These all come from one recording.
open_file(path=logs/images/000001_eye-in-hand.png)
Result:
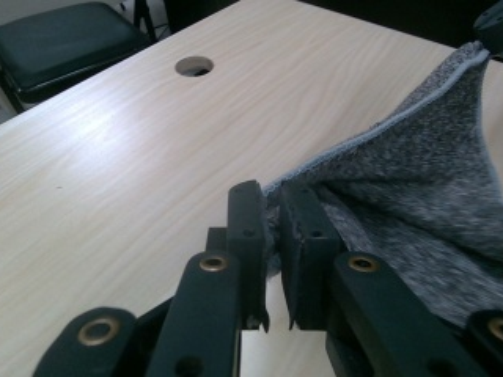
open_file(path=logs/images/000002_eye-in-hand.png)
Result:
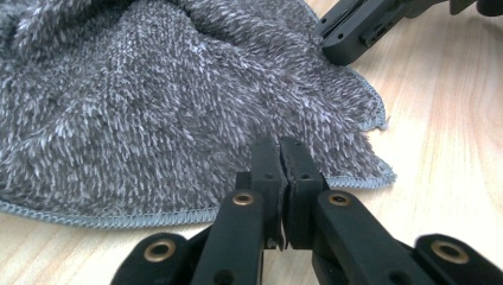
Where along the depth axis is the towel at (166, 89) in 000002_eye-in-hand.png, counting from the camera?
108mm
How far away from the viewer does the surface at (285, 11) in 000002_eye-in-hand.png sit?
172mm
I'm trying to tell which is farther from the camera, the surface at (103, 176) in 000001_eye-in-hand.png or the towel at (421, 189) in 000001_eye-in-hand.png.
the surface at (103, 176) in 000001_eye-in-hand.png
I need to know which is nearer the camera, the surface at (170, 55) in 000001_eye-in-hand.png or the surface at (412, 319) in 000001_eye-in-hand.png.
the surface at (412, 319) in 000001_eye-in-hand.png
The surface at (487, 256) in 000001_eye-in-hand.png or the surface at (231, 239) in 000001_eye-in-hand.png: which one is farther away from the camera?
the surface at (487, 256) in 000001_eye-in-hand.png
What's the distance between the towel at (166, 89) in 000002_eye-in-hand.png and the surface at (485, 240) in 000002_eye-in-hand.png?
148mm
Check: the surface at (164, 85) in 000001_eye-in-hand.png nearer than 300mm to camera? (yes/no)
no
